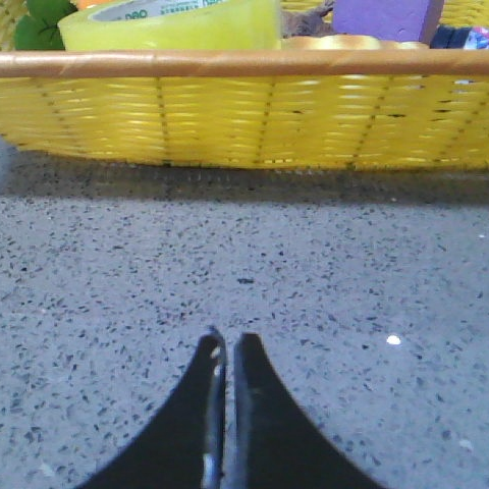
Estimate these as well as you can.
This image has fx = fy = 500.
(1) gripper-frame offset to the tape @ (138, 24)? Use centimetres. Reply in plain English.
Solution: The hand-frame displacement from the fingertips to the tape @ (138, 24) is 3.8 centimetres to the left, 7.9 centimetres up and 14.0 centimetres forward.
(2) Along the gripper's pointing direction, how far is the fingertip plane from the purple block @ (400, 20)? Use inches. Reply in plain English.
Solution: To be level with the purple block @ (400, 20), the gripper must still advance 10.0 inches.
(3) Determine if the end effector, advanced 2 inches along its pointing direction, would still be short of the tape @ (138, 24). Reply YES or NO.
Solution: YES
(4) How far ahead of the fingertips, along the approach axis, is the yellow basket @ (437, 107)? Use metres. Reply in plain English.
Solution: The approach depth from the fingertips to the yellow basket @ (437, 107) is about 0.113 metres.
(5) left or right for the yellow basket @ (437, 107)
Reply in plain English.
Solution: For alignment with the yellow basket @ (437, 107), the direction of travel is right.
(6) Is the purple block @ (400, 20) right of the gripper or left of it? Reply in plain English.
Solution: The lateral correction needed for the purple block @ (400, 20) is to the right.
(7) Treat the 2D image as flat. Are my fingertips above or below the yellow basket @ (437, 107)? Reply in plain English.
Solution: In the 2D image, the fingertips are below the yellow basket @ (437, 107).
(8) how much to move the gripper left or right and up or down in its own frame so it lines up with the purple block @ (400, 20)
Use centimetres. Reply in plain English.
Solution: Aligning the claw with the purple block @ (400, 20) in the end effector's frame takes 11.5 centimetres to the right and 8.6 centimetres up.
